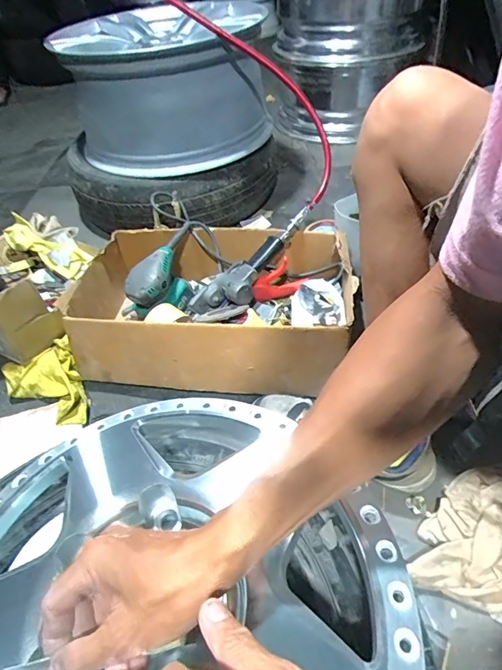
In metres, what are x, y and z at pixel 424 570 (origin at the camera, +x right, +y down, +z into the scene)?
(0.202, 0.274, 0.493)

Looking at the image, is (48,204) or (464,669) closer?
(464,669)

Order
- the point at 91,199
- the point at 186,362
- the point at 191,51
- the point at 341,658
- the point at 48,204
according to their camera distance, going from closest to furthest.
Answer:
the point at 341,658, the point at 186,362, the point at 191,51, the point at 91,199, the point at 48,204

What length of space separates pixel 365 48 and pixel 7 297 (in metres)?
1.207

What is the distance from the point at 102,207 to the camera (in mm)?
1035

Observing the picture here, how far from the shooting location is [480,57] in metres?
1.415

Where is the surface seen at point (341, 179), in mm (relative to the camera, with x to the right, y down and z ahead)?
(255, -438, 1188)

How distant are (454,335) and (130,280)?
0.602 meters

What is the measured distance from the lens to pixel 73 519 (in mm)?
360

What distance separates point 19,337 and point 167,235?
13.52 inches

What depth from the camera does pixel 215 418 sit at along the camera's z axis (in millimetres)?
430

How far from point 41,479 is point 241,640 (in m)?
0.266

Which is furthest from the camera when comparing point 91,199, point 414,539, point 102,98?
point 91,199

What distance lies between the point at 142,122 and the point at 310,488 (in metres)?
0.868

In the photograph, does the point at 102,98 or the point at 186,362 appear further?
the point at 102,98

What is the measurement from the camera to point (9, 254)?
100.5 centimetres

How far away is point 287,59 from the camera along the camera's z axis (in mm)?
1277

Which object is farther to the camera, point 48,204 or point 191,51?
point 48,204

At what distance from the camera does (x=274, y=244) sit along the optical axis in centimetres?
78.7

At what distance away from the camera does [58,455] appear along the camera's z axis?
1.378ft

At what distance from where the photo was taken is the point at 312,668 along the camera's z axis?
0.269 meters

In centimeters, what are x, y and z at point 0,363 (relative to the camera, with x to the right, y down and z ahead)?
(-49.3, 5.5, 83.0)

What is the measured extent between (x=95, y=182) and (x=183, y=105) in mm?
288
